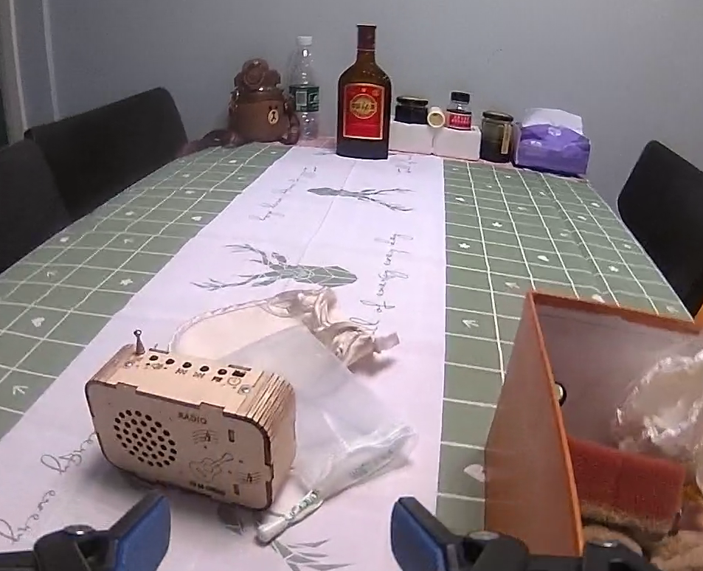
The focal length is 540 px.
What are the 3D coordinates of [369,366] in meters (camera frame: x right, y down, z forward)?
(0.014, 0.063, 0.430)

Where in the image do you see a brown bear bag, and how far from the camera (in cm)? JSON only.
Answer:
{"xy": [259, 103], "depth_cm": 107.3}

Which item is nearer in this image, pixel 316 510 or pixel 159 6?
pixel 316 510

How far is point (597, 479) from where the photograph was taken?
0.21 m

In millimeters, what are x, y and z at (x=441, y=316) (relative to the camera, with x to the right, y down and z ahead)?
(83, 27, 509)

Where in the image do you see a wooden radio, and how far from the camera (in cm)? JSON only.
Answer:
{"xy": [194, 435], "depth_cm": 27.5}

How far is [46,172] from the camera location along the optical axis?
0.67 metres

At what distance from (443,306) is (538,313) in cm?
22.0

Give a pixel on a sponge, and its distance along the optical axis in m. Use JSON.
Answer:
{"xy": [626, 479], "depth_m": 0.209}

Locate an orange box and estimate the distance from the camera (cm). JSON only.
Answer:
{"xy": [530, 424], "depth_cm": 24.5}

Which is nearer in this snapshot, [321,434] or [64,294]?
[321,434]

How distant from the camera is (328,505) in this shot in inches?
11.89

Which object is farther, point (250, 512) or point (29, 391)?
point (29, 391)

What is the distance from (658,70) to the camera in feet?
3.26

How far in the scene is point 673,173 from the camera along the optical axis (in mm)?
804

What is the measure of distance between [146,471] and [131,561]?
0.23 meters

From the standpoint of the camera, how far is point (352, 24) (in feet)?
3.49

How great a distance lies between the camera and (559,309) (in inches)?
12.07

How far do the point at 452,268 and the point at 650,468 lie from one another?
410 millimetres

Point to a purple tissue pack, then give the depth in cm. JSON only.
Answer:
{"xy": [552, 144], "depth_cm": 103.0}

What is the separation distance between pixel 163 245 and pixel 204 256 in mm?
62

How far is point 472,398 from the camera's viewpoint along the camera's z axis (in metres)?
0.40

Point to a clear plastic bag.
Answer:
(346, 406)
